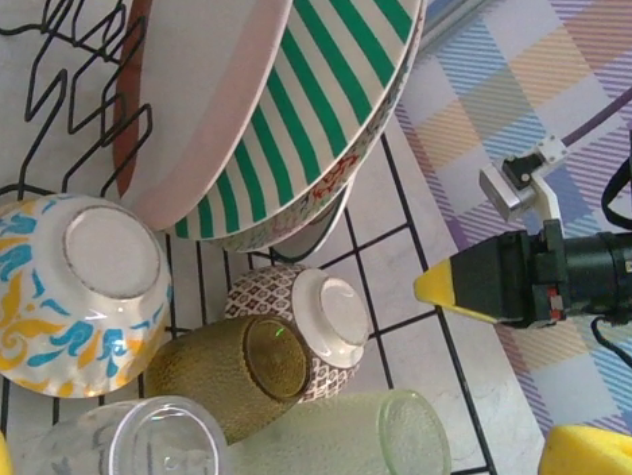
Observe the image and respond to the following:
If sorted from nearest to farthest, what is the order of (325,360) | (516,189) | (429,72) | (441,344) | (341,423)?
(341,423)
(325,360)
(516,189)
(441,344)
(429,72)

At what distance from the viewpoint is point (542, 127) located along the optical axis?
0.820 m

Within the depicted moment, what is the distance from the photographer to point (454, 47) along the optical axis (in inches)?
35.65

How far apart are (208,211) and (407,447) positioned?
0.159 meters

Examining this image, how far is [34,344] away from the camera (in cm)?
23.7

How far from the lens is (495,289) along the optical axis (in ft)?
1.248

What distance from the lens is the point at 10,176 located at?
32.5 cm

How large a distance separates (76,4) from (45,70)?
9.7cm

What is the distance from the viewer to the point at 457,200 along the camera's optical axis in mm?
897

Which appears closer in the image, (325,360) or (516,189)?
(325,360)

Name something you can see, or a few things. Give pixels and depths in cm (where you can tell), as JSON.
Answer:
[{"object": "green-striped plate", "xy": [318, 78]}, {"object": "blue-and-yellow bowl", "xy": [64, 281], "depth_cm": 23.7}, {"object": "pale-green cup", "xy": [345, 463], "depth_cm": 27.0}, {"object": "amber cup", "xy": [232, 377], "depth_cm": 26.6}]

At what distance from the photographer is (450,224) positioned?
901 mm

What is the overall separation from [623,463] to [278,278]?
0.297m

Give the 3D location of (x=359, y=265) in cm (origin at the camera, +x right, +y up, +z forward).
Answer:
(4.5, -3.0, 57.7)

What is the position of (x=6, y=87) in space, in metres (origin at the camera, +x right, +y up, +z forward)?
(-0.217, 0.105, 0.354)

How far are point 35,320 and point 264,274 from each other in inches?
6.57

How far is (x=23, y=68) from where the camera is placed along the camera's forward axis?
1.220 ft

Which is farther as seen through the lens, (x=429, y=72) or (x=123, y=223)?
(x=429, y=72)
